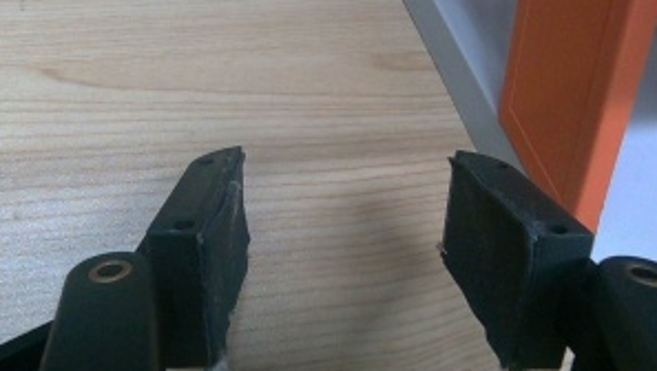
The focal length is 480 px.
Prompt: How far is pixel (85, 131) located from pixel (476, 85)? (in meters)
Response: The distance is about 0.103 meters.

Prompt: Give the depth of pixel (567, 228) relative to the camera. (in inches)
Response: The depth is 2.8 inches.

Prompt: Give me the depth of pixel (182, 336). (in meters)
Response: Maybe 0.072 meters.

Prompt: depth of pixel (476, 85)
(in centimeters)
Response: Estimated at 13.5 centimeters.

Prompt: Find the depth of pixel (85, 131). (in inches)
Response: The camera is 4.4 inches from pixel (85, 131).

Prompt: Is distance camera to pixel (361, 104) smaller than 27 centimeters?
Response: yes

